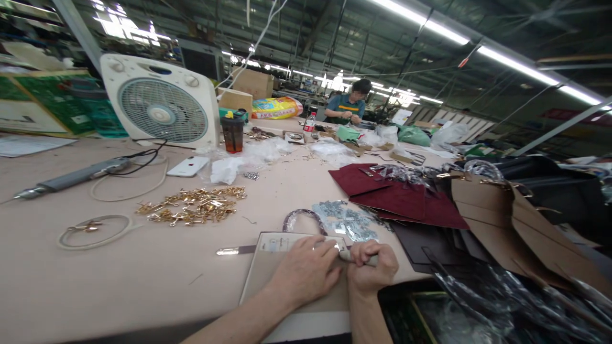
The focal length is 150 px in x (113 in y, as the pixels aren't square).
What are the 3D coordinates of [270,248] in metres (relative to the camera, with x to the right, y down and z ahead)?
(-0.083, 0.221, 0.319)

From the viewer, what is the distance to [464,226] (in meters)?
0.44

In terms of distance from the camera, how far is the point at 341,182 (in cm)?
63.4

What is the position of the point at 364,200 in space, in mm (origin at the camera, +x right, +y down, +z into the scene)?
(200, 141, 545)

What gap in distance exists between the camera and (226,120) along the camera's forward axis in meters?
0.55

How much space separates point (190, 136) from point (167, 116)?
0.357 ft

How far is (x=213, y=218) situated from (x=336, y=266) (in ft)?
1.07

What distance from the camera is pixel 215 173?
1.622 feet

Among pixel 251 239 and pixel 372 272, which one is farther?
pixel 251 239

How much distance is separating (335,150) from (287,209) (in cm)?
59.3

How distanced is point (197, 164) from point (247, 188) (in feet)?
0.72

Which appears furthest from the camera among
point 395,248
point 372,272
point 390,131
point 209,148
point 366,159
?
point 390,131

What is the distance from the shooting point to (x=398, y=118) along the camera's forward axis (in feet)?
7.16

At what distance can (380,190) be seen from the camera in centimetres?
58.0

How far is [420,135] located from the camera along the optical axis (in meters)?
1.73

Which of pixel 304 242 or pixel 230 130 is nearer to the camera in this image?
pixel 304 242

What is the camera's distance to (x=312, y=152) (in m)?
0.88

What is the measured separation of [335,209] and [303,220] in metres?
0.13

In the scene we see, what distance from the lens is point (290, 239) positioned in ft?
1.12

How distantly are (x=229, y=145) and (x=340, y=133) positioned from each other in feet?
2.52

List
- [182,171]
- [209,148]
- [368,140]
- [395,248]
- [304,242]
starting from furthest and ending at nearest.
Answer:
1. [368,140]
2. [209,148]
3. [182,171]
4. [395,248]
5. [304,242]

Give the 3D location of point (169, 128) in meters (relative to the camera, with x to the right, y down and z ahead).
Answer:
(-0.530, -0.214, 0.564)

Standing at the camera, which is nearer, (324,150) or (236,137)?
(236,137)
